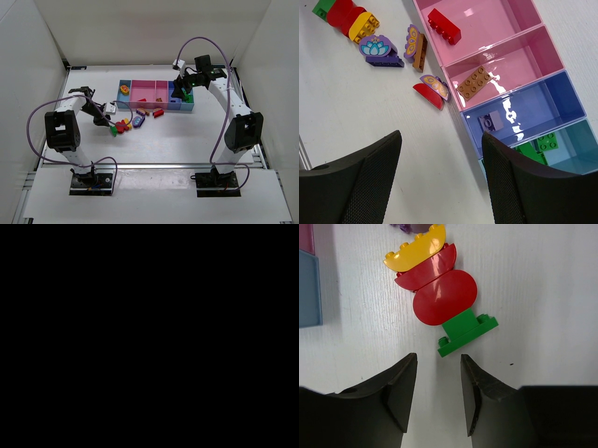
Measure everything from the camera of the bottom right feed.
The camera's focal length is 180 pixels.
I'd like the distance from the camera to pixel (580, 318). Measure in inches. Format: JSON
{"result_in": 8.1}
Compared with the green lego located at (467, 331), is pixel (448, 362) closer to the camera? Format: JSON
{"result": false}
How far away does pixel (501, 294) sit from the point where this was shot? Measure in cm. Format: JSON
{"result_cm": 20.2}
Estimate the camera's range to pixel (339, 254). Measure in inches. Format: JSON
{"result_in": 7.6}
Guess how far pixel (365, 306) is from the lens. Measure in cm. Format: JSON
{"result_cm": 20.2}
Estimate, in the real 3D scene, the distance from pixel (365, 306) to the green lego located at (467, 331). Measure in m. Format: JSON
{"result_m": 0.115}
